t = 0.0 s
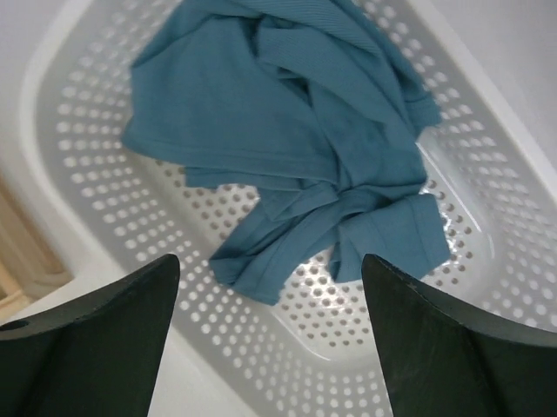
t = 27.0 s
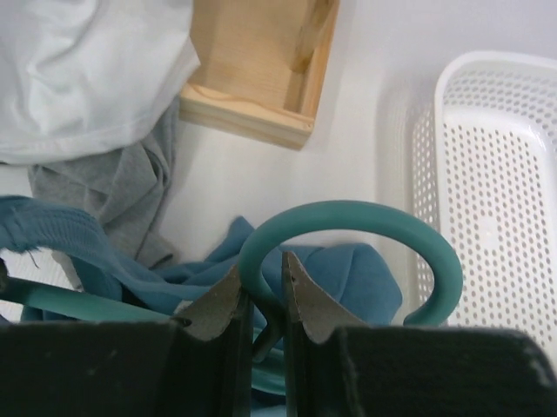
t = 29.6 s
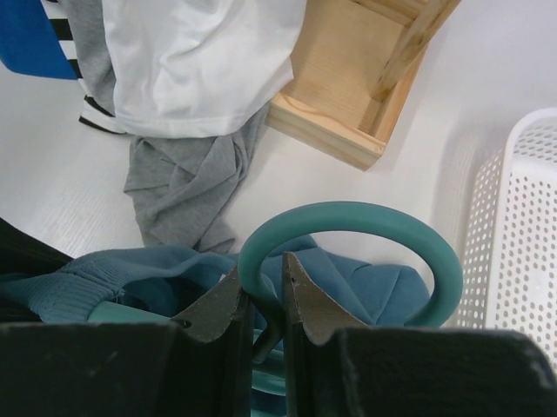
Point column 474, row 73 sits 47 cm from the camera.
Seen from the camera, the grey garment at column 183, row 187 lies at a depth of 35 cm.
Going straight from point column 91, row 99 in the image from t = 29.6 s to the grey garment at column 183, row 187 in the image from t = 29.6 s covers 14 cm.
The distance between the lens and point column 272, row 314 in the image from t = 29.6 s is 11 cm.
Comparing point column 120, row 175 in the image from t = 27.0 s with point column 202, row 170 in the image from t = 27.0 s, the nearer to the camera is point column 120, row 175 in the image from t = 27.0 s.
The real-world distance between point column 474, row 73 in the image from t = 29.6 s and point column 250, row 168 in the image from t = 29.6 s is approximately 34 cm.
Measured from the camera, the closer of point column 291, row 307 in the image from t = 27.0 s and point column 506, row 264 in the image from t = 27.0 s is point column 291, row 307 in the image from t = 27.0 s.
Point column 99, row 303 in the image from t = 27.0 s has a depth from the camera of 13 cm.
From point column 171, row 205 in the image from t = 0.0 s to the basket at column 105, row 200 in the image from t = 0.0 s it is 6 cm.
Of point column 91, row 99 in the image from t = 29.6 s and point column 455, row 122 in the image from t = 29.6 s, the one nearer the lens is point column 91, row 99 in the image from t = 29.6 s.
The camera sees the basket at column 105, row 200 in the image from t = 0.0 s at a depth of 24 cm.
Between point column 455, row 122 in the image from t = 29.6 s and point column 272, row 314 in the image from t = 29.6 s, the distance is 44 cm.
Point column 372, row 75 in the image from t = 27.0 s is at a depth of 43 cm.
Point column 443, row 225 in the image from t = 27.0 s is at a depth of 30 cm.
